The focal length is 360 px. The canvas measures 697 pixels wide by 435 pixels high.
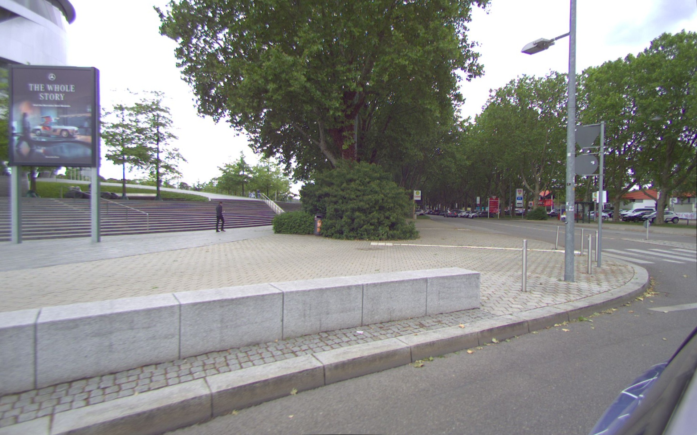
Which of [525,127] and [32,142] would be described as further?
[525,127]

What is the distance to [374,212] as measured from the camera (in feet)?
52.6

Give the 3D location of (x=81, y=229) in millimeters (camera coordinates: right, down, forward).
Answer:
(-13552, 816, 18636)

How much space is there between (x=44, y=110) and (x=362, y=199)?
12.9m

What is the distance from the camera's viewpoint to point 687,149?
35738 mm

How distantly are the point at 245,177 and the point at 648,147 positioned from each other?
62.0 meters

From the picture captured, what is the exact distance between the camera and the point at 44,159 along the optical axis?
1344cm

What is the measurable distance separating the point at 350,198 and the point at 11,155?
13.5m

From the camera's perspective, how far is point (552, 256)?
1128 cm

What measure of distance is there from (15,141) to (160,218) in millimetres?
11592

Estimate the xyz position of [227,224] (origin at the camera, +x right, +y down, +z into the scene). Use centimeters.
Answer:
(-864, 79, 2671)

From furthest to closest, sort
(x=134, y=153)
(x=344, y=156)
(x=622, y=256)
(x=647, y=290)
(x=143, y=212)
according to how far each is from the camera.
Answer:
(x=134, y=153) → (x=143, y=212) → (x=344, y=156) → (x=622, y=256) → (x=647, y=290)

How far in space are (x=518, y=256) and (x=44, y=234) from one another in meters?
20.3

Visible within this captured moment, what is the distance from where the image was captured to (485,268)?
28.5 ft

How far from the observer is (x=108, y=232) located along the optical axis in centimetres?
1897

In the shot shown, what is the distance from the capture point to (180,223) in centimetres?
2422

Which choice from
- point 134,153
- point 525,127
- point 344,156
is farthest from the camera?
point 525,127

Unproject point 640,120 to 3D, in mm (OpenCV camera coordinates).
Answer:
(29625, -8907, 35971)

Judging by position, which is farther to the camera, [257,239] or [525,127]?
[525,127]

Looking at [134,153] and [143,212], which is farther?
[134,153]

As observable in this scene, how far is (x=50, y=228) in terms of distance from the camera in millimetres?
17742

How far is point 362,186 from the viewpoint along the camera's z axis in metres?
16.7

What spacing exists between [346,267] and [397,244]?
604 centimetres
